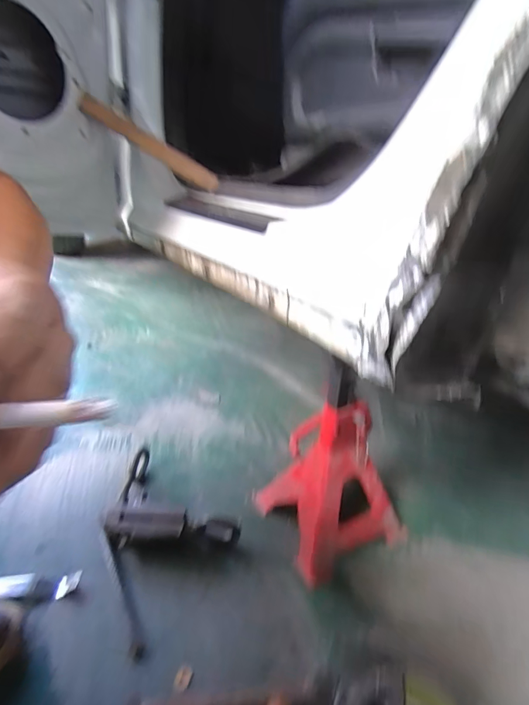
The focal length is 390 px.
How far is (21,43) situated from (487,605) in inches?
47.33

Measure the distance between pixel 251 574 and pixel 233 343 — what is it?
0.83m

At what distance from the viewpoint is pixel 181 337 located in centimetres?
132.5

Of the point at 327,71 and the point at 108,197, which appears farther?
the point at 108,197

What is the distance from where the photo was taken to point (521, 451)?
825 mm

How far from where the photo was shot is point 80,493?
0.71 metres

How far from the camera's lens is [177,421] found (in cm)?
90.3

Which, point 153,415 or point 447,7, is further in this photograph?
point 153,415

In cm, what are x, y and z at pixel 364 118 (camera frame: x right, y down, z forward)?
(14.5, -34.0, 56.4)

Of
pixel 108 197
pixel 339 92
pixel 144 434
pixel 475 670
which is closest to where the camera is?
pixel 475 670

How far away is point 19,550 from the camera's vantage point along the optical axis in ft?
1.96

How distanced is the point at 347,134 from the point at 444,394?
0.41 metres

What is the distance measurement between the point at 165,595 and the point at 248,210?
2.000 feet

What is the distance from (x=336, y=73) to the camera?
0.63 metres

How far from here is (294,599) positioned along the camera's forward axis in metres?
0.55

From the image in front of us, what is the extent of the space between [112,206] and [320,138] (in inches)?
25.59

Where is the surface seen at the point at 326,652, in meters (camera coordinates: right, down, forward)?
(0.078, 0.381, 0.492)

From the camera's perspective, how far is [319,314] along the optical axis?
0.41 m

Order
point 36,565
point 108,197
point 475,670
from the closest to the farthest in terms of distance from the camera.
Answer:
point 475,670
point 36,565
point 108,197

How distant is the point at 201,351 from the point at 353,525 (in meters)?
0.76

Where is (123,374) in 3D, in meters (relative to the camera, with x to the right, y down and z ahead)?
(-0.407, 0.063, 1.121)

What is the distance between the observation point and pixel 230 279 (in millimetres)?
605
